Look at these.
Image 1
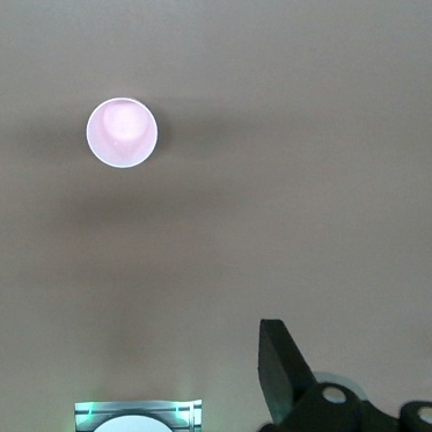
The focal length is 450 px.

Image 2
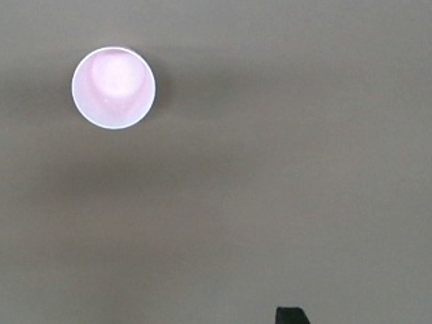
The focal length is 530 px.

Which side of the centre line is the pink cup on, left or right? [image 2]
left
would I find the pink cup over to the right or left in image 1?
left
